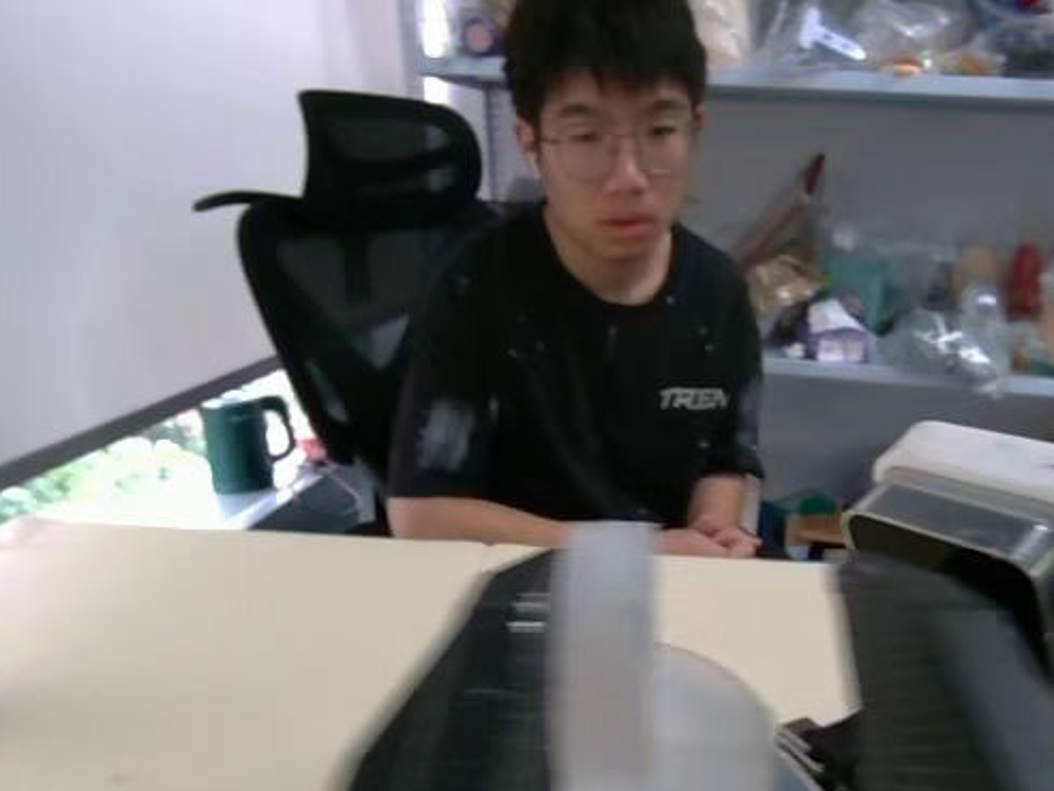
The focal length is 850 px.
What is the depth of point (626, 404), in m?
0.925
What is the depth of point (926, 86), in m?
1.250
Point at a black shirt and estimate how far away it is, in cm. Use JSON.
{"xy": [555, 404], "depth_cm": 89.3}
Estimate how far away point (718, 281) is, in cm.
95.9
